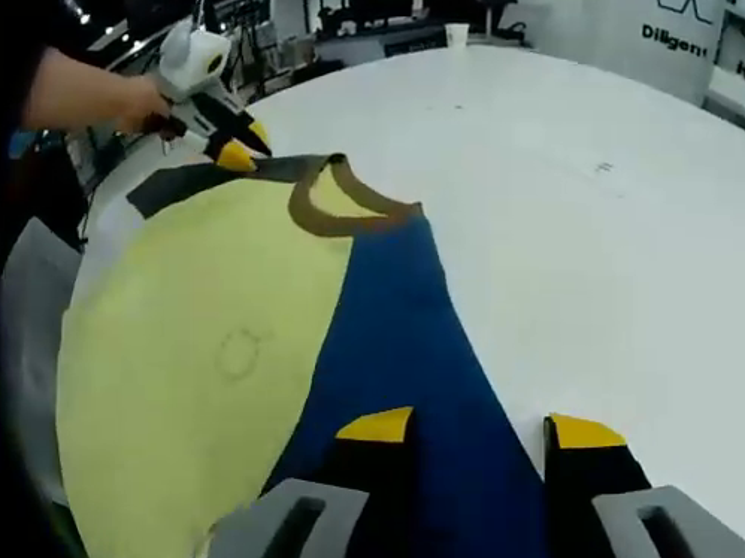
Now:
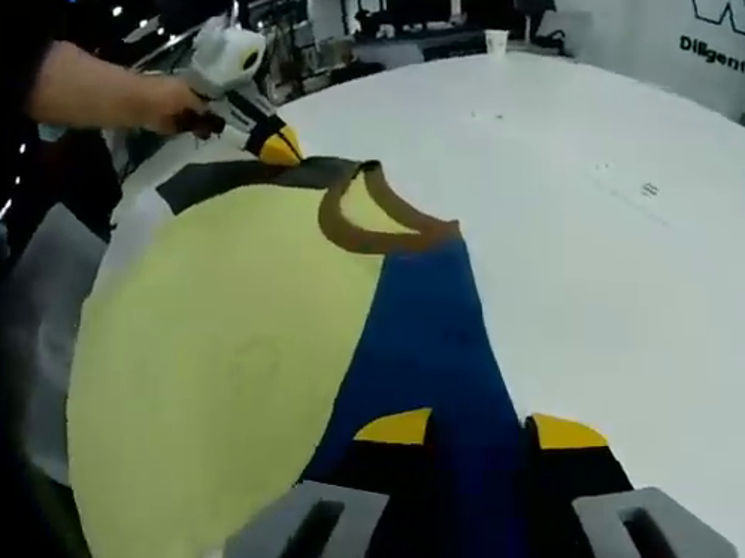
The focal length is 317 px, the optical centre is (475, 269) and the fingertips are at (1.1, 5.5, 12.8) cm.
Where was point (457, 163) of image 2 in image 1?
[420, 151]
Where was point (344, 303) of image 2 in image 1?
[317, 283]
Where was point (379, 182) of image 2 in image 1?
[346, 173]
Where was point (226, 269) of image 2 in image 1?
[202, 264]
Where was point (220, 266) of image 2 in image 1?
[196, 262]
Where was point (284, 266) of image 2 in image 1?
[258, 255]
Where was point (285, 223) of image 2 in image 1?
[257, 214]
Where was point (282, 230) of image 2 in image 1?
[254, 222]
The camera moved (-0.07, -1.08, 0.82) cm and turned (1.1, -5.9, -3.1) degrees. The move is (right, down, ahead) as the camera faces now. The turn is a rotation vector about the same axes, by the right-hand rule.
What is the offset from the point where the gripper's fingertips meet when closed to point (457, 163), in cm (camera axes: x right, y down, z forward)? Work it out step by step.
Match in image 1: (420, 151)
Lens distortion: small
With the camera's turn undone = (420, 151) rotated by (-1.1, 5.9, 3.1) degrees = (460, 157)
Parallax in y = 157 − 163 = -6 px, too small to triangulate
Estimated depth ≈ 27.0 cm
Right of the camera ≈ -1.6 cm
Down from the camera ≈ -9.5 cm
From the fingertips = (right, down, depth) − fingertips = (-1.6, -9.5, 27.0) − (1.1, 5.5, 12.8) = (-2.7, -15.0, 14.2) cm
Between the fingers? no
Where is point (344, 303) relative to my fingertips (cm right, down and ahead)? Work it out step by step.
Match in image 1: (317, 283)
Lens distortion: too large to triangulate
Estimated depth ≈ 16.0 cm
Right of the camera ≈ -7.1 cm
Down from the camera ≈ 1.8 cm
From the fingertips = (right, down, depth) − fingertips = (-7.1, 1.8, 16.0) − (1.1, 5.5, 12.8) = (-8.2, -3.7, 3.2) cm
Between the fingers? no
